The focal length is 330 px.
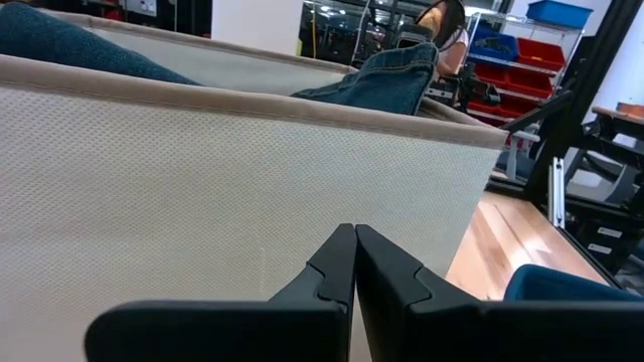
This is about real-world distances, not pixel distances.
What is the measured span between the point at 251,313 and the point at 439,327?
1.01 inches

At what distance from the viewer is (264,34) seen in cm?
56.2

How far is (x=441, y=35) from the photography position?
20.92 inches

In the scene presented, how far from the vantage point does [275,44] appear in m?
0.575

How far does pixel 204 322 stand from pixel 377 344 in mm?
54

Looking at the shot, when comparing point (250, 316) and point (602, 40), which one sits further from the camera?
point (602, 40)

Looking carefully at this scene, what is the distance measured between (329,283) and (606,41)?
788 mm

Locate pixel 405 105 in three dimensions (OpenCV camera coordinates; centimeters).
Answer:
(4.8, -4.8, 19.8)

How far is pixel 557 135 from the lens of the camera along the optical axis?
66.7cm

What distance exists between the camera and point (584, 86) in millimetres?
626

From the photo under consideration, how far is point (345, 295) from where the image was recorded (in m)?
0.062

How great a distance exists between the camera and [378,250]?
3.23 inches

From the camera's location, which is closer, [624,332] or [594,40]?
[624,332]

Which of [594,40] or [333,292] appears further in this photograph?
[594,40]

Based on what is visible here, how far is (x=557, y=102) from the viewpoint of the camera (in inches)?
25.76

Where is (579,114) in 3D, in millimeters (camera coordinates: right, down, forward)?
(507, -139, 643)
